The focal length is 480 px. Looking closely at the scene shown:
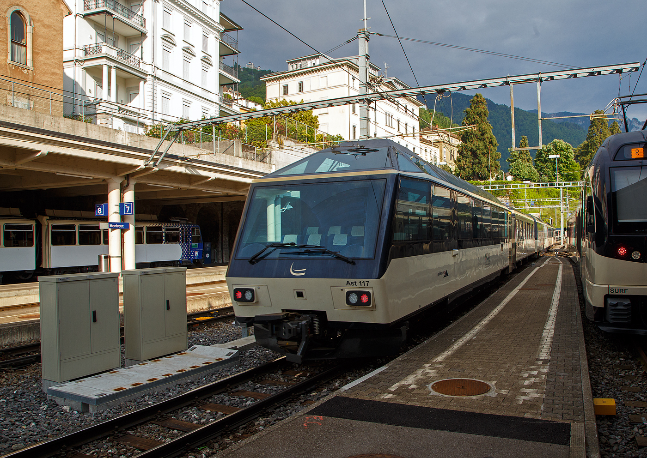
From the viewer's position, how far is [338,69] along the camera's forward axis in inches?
2287

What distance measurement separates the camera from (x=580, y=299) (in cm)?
1390

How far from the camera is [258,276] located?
6355 millimetres

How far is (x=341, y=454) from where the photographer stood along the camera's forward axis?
12.1 ft

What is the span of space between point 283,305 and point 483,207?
26.2 ft

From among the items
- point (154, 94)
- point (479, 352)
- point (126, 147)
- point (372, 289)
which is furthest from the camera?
point (154, 94)

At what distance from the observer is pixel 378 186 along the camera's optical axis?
6.17 meters

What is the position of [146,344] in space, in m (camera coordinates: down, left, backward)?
(1.63, 2.50, -6.86)

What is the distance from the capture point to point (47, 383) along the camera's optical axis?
5.93 metres

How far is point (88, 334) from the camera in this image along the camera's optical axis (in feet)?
20.2

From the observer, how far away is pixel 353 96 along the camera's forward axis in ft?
42.7

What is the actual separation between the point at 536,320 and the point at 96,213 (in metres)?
16.9

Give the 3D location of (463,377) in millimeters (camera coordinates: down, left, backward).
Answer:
(1713, -1612, -5574)

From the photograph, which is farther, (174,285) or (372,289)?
(174,285)

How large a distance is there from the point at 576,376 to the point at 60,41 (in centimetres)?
2766

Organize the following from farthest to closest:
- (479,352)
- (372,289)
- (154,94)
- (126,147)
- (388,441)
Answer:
(154,94) > (126,147) > (479,352) > (372,289) > (388,441)

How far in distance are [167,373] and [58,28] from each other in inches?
981

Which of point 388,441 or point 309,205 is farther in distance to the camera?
point 309,205

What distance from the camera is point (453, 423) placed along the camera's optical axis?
4180 mm

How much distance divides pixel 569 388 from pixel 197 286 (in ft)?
51.7

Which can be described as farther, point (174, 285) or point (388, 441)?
point (174, 285)

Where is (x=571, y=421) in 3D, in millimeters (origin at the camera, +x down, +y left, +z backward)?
(1656, -2133, -4172)

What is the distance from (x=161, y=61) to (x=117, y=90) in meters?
4.12
